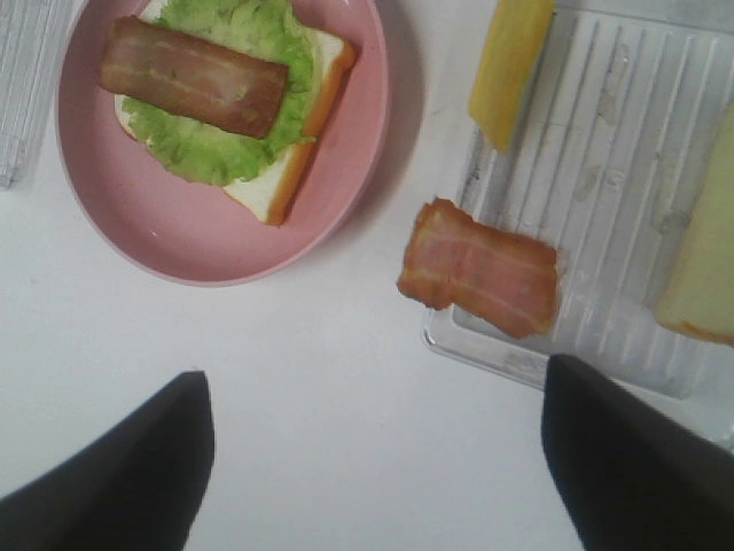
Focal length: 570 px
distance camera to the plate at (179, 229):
13 inches
